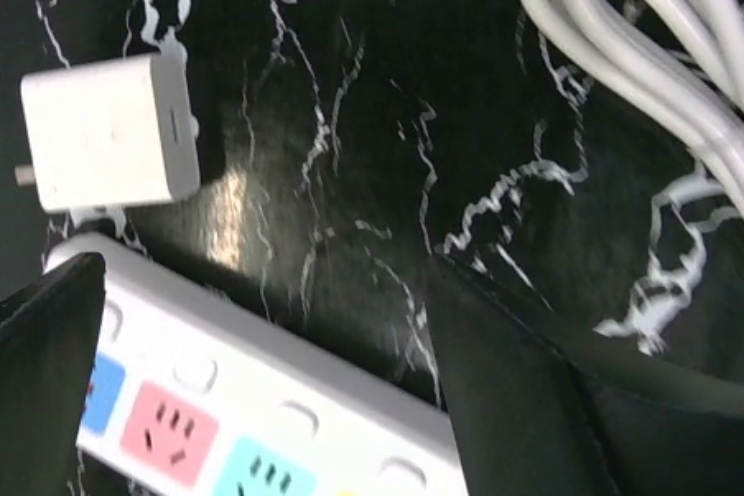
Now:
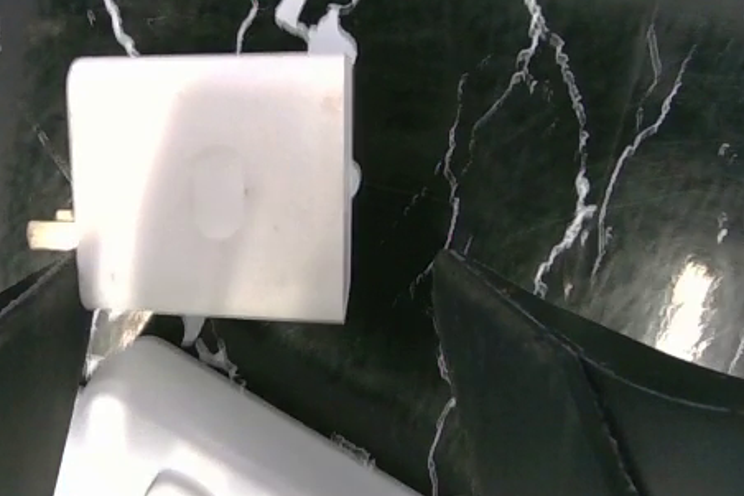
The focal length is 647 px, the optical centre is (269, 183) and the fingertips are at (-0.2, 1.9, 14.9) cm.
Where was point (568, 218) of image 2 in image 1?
[314, 135]
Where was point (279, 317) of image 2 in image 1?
[142, 201]
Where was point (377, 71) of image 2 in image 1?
[200, 61]
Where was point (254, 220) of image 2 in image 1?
[119, 150]
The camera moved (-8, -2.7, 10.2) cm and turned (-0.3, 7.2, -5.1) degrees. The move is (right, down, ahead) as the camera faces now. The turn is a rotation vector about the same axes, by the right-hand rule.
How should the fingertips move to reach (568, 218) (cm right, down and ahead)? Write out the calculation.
Match in image 1: (314, 135)
Lens distortion: small
With the camera's turn undone = (314, 135) rotated by (0.3, -7.2, 5.1) degrees = (237, 132)
Disparity in x = 237 - 568 = -331 px
Pixels from centre = 237 - 269 = -32 px
Depth = (focal length * move right - pixels from centre * move ahead) / disparity = (647 * (-8) - (-32) * 10.2) / (-331) = (-5176 - (-326.4)) / (-331) = -4849.6 / (-331) = 14.7 cm
Right of the camera = (x - centre x) * depth / focal length = (568 - 269) * 14.7 / 647 = 6.8 cm
Down from the camera = (y - centre y) * depth / focal length = (218 - 183) * 14.7 / 647 = 0.8 cm
Offset = (right, down, depth) - fingertips = (6.8, 0.8, 14.7) - (-0.2, 1.9, 14.9) = (7.0, -1.1, -0.2) cm
Would the fingertips close on that exact spot? no
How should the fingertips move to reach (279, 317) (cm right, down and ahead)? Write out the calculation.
Match in image 1: (142, 201)
Lens distortion: small
With the camera's turn undone = (142, 201) rotated by (0.3, -7.2, 5.1) degrees = (54, 183)
Disparity in x = 54 - 279 = -225 px
Pixels from centre = 54 - 269 = -215 px
Depth = (focal length * move right - pixels from centre * move ahead) / disparity = (647 * (-8) - (-215) * 10.2) / (-225) = (-5176 - (-2193)) / (-225) = -2983 / (-225) = 13.3 cm
Right of the camera = (x - centre x) * depth / focal length = (279 - 269) * 13.3 / 647 = 0.2 cm
Down from the camera = (y - centre y) * depth / focal length = (317 - 183) * 13.3 / 647 = 2.8 cm
Offset = (right, down, depth) - fingertips = (0.2, 2.8, 13.3) - (-0.2, 1.9, 14.9) = (0.4, 0.9, -1.6) cm
Would the fingertips close on that exact spot? yes
